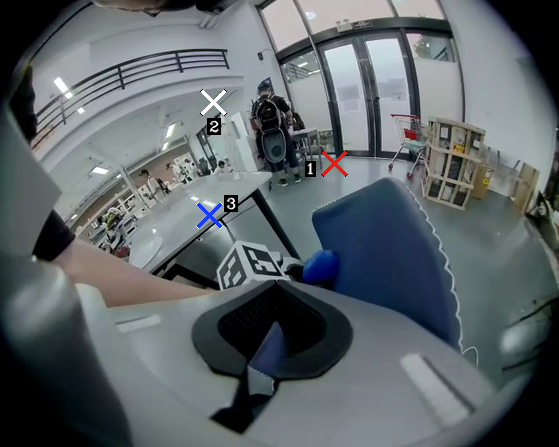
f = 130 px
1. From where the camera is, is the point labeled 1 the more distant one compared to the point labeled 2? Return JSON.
{"value": false}
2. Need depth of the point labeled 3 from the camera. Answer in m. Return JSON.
{"value_m": 0.39}
